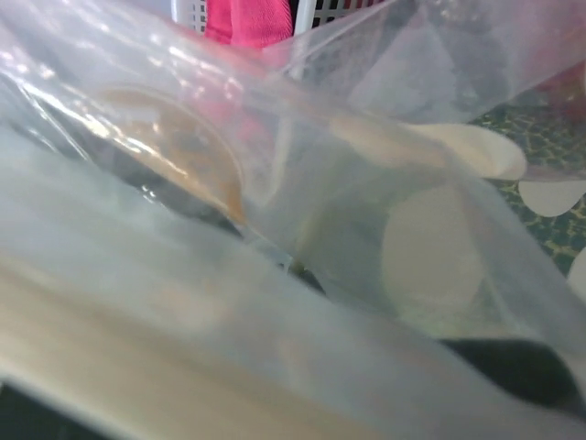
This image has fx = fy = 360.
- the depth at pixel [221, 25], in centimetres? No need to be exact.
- about 34 centimetres
